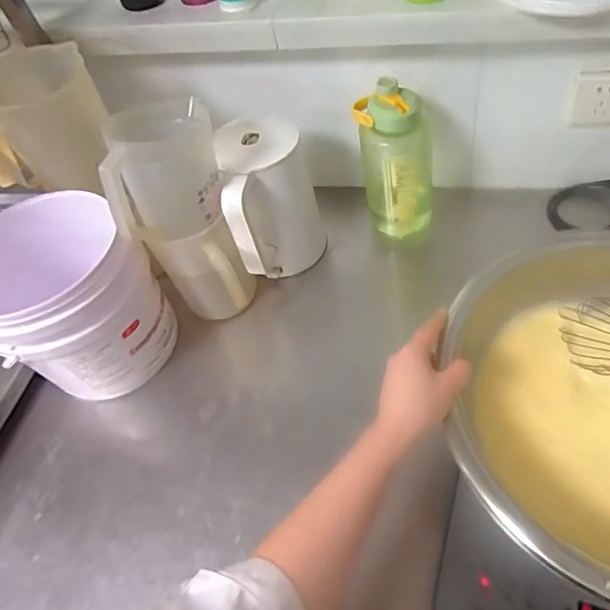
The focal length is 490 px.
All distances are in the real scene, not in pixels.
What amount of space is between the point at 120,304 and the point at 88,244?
13.2 centimetres

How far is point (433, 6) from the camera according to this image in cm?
63.4

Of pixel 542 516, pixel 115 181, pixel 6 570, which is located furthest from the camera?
pixel 6 570

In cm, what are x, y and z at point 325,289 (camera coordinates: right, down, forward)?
(4.1, -3.2, 90.6)

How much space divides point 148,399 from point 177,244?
0.242 metres

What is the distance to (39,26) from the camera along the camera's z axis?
79.0 cm

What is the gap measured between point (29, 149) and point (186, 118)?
225mm

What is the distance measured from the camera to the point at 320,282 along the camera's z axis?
0.899 metres

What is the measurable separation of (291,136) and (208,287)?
25.8cm

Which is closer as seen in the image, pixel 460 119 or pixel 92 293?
pixel 92 293

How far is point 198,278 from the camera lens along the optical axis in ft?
2.449

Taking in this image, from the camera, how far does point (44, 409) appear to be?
0.800 m

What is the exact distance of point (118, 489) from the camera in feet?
2.308

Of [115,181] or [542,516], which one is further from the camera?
[115,181]

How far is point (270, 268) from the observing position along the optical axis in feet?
2.688

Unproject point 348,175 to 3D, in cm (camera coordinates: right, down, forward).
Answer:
(9.8, -28.5, 105.0)

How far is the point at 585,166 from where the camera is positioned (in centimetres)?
78.6

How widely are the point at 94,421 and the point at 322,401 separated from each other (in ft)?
1.074

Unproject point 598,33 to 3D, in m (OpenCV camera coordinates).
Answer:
(0.387, -0.359, 0.573)

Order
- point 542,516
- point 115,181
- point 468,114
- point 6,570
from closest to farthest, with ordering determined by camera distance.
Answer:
point 542,516
point 115,181
point 6,570
point 468,114

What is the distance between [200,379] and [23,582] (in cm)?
29.3

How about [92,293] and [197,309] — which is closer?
[92,293]

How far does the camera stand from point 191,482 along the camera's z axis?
0.690 m
